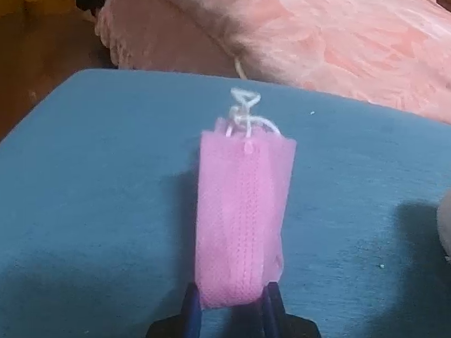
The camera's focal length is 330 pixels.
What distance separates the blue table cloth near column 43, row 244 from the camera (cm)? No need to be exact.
It's about 14 centimeters away.
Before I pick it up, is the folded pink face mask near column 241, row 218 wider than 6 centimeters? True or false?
false
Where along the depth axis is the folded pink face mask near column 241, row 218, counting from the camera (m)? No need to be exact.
0.12 meters from the camera.
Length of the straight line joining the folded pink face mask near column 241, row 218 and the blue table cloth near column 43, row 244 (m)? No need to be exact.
It's about 0.10 meters.
